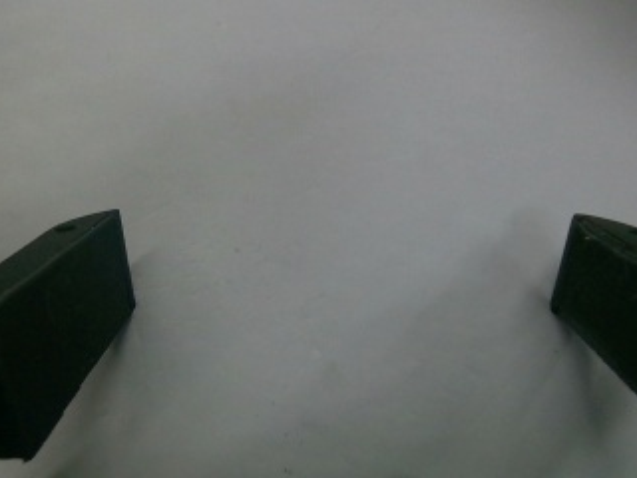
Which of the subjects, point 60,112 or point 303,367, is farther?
point 60,112

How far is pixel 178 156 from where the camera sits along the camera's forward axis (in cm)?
11.0

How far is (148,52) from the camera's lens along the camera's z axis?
0.124m

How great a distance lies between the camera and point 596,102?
123 millimetres

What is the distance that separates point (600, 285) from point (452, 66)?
0.080 m

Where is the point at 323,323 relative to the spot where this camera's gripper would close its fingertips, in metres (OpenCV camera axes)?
(-0.008, 0.016, -0.018)

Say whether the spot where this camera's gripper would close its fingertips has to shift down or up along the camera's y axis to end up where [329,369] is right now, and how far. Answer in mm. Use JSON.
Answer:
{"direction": "down", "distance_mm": 25}

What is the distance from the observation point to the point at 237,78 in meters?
0.121

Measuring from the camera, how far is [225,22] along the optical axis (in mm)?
130

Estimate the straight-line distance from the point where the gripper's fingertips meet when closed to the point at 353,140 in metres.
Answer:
0.028

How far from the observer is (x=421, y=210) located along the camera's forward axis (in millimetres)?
106

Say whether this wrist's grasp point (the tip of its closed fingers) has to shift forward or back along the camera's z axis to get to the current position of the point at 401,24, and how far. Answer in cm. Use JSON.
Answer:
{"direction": "forward", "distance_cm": 2.1}

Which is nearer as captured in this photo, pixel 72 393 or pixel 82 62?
pixel 72 393

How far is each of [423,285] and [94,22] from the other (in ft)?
0.400

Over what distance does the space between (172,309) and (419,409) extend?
0.184 feet

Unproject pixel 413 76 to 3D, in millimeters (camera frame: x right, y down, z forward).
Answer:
(27, -47, 124)

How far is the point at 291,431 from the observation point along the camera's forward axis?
0.085 meters

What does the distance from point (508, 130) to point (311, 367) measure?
8.2 cm

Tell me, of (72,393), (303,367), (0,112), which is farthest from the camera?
(0,112)

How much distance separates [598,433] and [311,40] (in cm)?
12.1

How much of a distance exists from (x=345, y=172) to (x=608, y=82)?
85 millimetres

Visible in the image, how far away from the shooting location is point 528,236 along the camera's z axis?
0.105 m

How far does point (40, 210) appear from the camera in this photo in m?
0.103

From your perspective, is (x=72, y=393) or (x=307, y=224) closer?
(x=72, y=393)

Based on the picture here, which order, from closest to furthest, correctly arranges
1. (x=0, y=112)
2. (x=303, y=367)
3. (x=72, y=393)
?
1. (x=72, y=393)
2. (x=303, y=367)
3. (x=0, y=112)

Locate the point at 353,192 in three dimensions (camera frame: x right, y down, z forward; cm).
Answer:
(0.9, -1.2, 10.8)

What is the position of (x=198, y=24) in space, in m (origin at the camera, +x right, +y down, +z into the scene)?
(-0.036, -0.064, 0.129)
